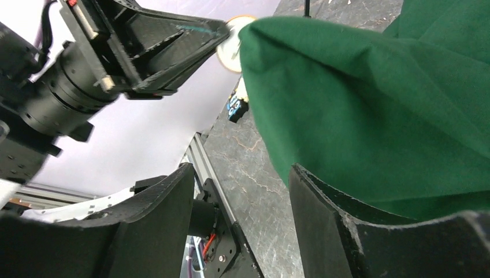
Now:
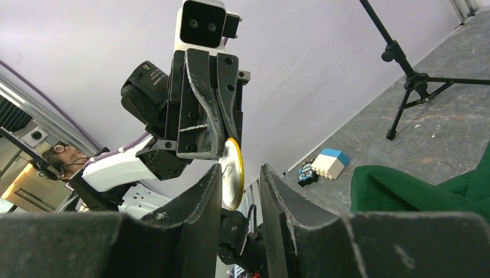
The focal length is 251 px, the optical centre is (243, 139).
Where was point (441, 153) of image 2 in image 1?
[362, 16]
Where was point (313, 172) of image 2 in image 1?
[241, 101]
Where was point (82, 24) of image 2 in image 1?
out of view
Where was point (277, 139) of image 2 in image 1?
[196, 83]
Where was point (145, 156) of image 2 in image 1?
moved
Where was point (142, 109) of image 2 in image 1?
moved
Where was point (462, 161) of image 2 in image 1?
[385, 12]
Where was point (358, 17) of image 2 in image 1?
out of view
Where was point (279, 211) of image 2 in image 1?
on the gripper
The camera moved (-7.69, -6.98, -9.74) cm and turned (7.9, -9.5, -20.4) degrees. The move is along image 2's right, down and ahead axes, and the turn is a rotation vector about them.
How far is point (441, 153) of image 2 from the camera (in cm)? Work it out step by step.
Match in image 1: (362, 16)
Lens distortion: small
With the camera's turn undone = (362, 16) rotated by (-7.9, 9.5, 20.4) degrees = (443, 103)
Disparity in y = 103 − 153 = -50 px
Pixels from centre = 103 − 139 = -36 px
Depth = (focal length × move down − pixels from centre × move ahead) / disparity = (251 × (-6.98) − (-36) × (-9.74)) / (-50) = (-1751.98 − 350.64) / (-50) = -2102.62 / (-50) = 42.1 cm
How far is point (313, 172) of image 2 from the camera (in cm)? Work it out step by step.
Match in image 1: (241, 101)
Lens distortion: small
With the camera's turn undone = (241, 101) rotated by (-7.9, 9.5, 20.4) degrees = (289, 144)
Disparity in y = 144 − 172 = -28 px
Pixels from centre = 144 − 139 = 5 px
Depth = (focal length × move down − pixels from centre × move ahead) / disparity = (251 × (-6.98) − 5 × (-9.74)) / (-28) = (-1751.98 − (-48.7)) / (-28) = -1703.28 / (-28) = 60.8 cm
